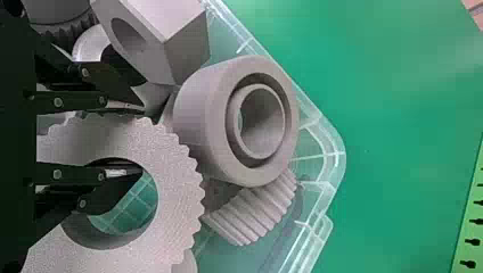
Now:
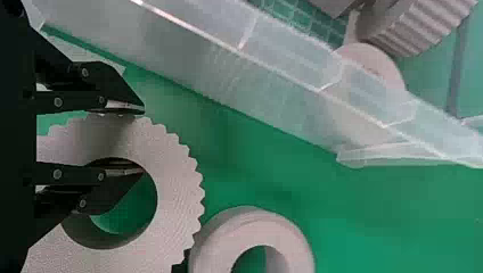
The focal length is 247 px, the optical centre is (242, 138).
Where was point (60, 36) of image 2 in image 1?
out of view
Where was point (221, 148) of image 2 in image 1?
out of view
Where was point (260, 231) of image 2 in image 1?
out of view
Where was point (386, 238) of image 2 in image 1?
out of view
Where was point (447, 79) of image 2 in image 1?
out of view
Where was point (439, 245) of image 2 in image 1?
out of view
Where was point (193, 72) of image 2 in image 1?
out of view
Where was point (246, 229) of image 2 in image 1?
out of view
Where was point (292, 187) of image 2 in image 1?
out of view
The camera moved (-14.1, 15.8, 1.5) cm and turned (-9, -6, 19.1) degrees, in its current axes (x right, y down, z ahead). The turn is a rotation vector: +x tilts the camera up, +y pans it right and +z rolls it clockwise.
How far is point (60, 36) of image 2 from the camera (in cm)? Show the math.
In image 1: out of view, so can't triangulate
Depth: about 21.2 cm
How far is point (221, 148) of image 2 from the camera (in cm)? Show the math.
In image 1: out of view, so can't triangulate
Depth: about 24.1 cm
